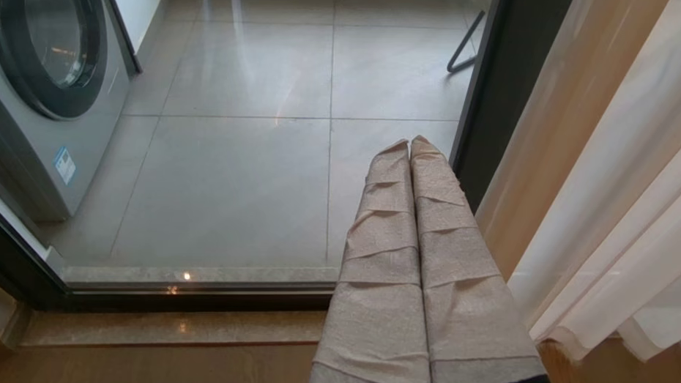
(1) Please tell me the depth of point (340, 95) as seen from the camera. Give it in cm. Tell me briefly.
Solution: The depth of point (340, 95) is 170.3 cm.
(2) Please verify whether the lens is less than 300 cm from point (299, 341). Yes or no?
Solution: Yes.
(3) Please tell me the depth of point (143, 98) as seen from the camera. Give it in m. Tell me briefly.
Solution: Point (143, 98) appears at a camera distance of 1.672 m.
